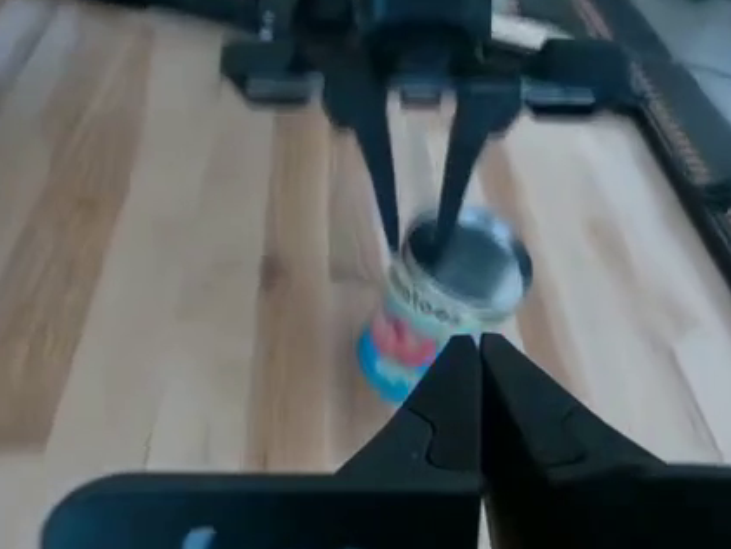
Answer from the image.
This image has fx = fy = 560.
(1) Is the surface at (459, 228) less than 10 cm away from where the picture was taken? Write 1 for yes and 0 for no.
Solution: 0
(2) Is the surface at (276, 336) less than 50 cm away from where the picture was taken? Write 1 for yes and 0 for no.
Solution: 1
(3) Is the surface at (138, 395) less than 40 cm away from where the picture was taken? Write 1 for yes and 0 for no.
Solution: 1
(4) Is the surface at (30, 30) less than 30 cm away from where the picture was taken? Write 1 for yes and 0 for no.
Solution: 0
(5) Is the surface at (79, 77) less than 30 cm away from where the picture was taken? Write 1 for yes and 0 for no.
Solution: 0
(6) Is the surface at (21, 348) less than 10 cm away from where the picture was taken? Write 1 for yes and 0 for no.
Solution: 0
